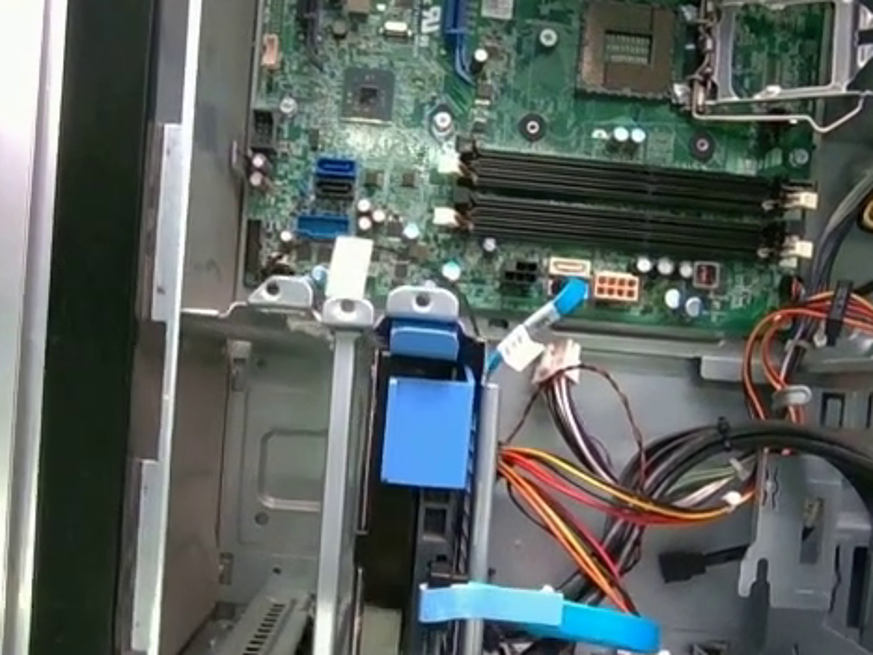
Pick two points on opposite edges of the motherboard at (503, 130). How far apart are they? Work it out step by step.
True span ≈ 24.3 cm
Opposite edges: (252, 120), (811, 144)
Span in the image = sqrt((811 - 252)^2 + (144 - 120)^2) = 560 px
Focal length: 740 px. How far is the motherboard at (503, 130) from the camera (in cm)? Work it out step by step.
Depth = focal length * true span / span in the image = 740 * 24.3 / 560 = 32.1 cm
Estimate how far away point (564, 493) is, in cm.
29.4
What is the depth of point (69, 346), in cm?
16.0
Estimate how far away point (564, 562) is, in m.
0.34
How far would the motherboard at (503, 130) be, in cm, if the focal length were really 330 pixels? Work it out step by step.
Depth = focal length * true span / span in the image = 330 * 24.3 / 560 = 14.3 cm
